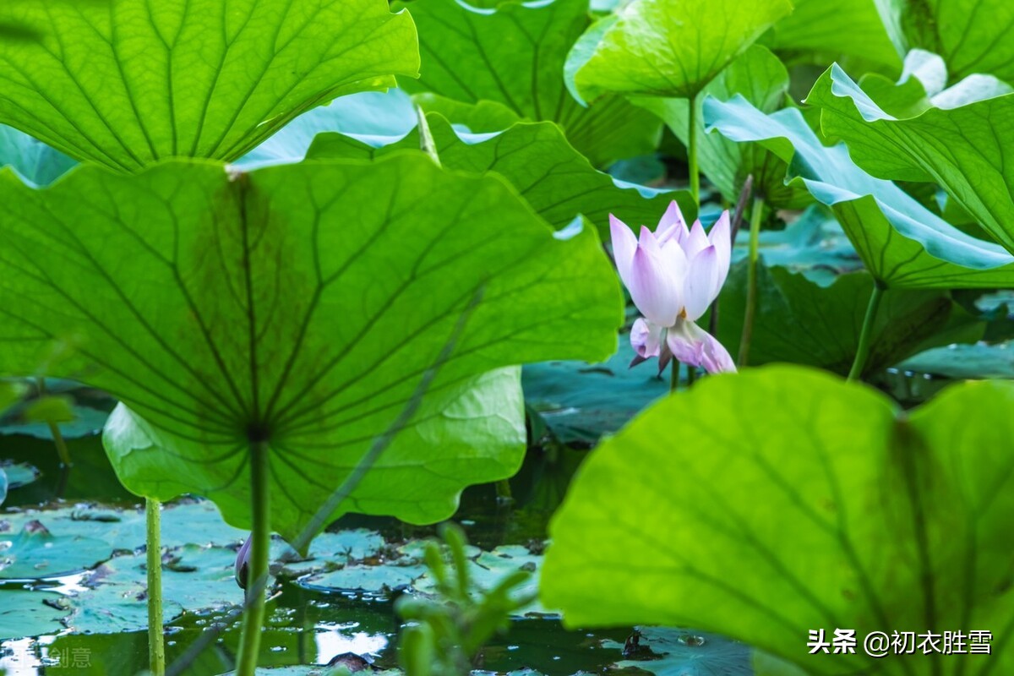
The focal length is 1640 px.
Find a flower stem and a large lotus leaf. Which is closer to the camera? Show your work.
Flower stem: pixel (750, 282), depth ~ 177.4 cm
Large lotus leaf: pixel (526, 171), depth ~ 147.2 cm
Depths: 147.2 < 177.4
Answer: large lotus leaf
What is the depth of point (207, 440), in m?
1.040
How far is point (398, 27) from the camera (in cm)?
122.3
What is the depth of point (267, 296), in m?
0.999
